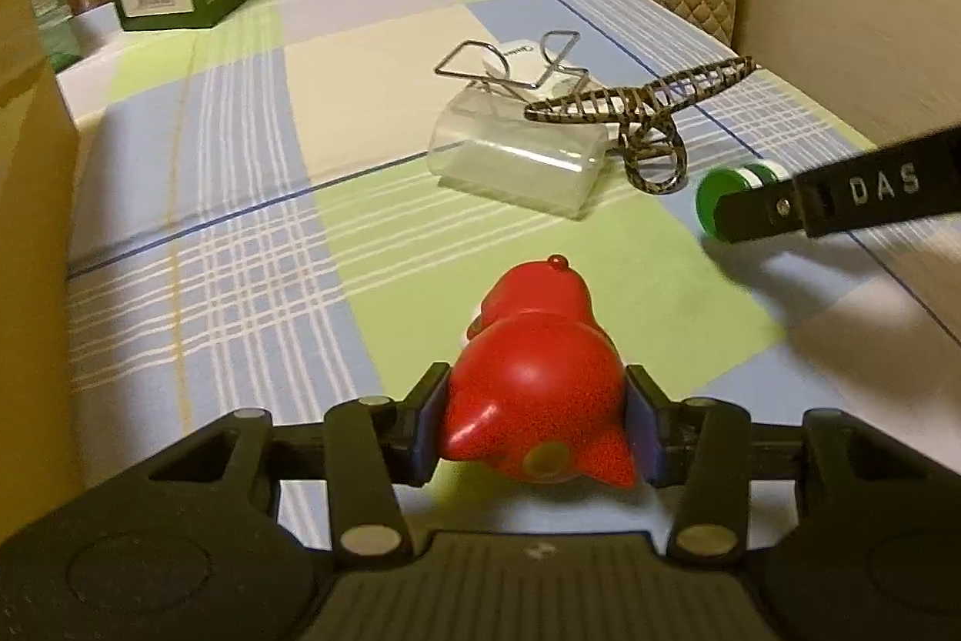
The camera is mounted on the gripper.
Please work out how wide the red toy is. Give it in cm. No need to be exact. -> A gripper closing on the red toy needs an opening of about 4 cm.
